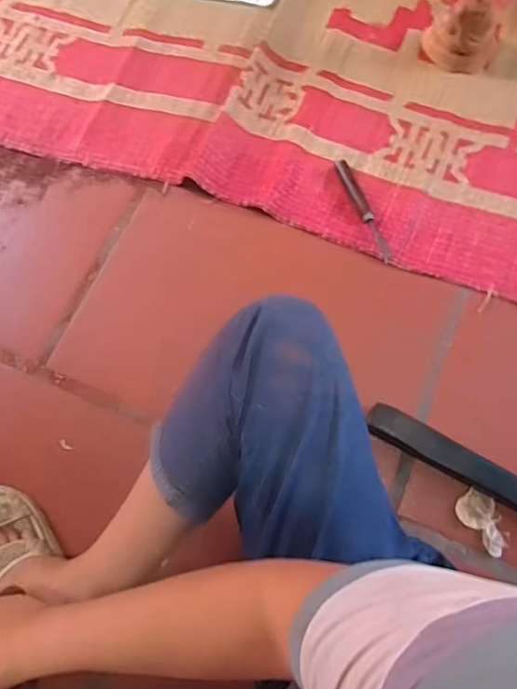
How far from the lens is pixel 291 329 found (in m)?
0.492

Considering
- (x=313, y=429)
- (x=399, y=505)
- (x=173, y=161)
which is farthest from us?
(x=173, y=161)

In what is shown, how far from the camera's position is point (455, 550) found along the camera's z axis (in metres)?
0.643

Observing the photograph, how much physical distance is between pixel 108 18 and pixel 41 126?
238 millimetres

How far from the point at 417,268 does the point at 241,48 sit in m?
0.490

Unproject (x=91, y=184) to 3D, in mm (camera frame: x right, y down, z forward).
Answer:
(-255, -249, 832)

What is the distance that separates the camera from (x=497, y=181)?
0.792 meters

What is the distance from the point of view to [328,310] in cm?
76.4

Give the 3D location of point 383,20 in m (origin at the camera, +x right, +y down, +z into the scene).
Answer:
(0.218, -0.565, 0.891)

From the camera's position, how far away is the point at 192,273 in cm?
76.8

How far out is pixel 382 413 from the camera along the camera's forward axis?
0.679 meters

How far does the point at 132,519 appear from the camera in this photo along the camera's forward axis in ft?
1.946

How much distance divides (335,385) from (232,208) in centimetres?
40.5

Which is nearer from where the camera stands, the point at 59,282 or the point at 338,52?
the point at 59,282

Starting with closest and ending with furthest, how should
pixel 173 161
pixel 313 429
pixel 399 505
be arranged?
1. pixel 313 429
2. pixel 399 505
3. pixel 173 161

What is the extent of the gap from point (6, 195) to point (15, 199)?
0.019 metres

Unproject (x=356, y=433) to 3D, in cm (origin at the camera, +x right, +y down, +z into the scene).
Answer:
(9.5, 8.5, 50.2)

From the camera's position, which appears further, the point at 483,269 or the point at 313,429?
the point at 483,269

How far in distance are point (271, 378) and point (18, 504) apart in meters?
0.390

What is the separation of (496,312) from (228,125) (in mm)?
501

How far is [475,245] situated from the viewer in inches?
30.01

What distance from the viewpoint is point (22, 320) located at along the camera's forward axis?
77.8cm

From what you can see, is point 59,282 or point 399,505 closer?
point 399,505
